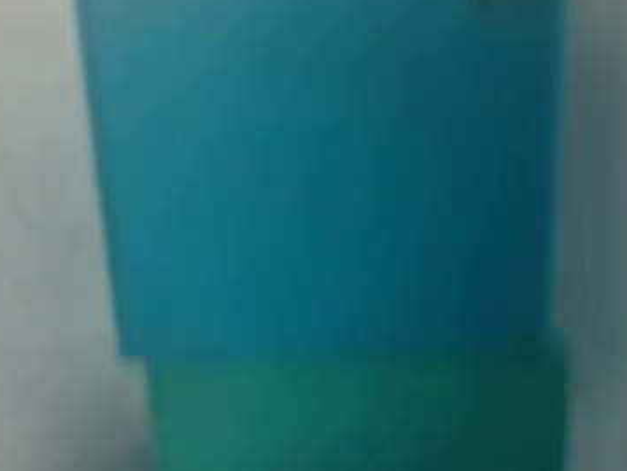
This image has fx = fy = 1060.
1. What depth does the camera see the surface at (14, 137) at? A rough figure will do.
roughly 131 millimetres
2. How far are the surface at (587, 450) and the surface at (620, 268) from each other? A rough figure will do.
roughly 27 millimetres
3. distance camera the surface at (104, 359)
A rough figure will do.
roughly 139 millimetres
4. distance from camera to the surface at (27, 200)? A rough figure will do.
roughly 133 millimetres
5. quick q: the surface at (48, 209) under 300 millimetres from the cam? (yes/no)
yes
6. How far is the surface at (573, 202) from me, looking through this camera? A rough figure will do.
roughly 137 millimetres
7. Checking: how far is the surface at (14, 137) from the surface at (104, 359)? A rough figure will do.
roughly 30 millimetres
